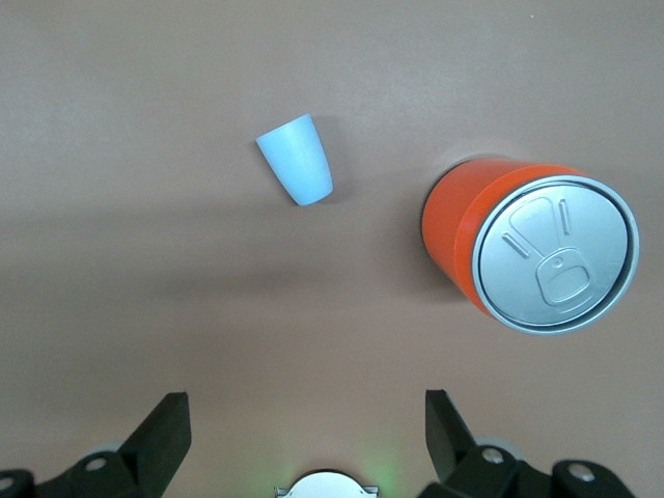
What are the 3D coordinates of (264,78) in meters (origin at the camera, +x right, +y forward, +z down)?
(-0.096, 0.544, -0.234)

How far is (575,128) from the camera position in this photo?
21.77 inches

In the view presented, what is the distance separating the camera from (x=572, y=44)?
52.5 centimetres

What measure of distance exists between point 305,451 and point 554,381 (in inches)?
17.28

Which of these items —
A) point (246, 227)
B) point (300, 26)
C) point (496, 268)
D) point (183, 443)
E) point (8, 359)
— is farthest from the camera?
point (8, 359)

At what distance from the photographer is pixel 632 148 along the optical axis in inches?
21.98

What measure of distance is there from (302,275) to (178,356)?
0.251 metres

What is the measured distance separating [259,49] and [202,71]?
8.3 centimetres

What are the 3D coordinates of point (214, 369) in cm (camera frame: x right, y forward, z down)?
(-19.9, 66.3, 19.8)

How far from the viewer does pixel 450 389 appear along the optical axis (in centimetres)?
66.5

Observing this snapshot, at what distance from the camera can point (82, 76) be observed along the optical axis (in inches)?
21.48

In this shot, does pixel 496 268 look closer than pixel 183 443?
No

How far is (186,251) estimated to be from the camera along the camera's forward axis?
61.0cm

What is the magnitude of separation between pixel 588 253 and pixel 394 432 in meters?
0.453

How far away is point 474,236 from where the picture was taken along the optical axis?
1.303ft

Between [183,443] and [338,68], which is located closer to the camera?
[183,443]

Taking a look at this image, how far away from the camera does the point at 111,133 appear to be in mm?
565
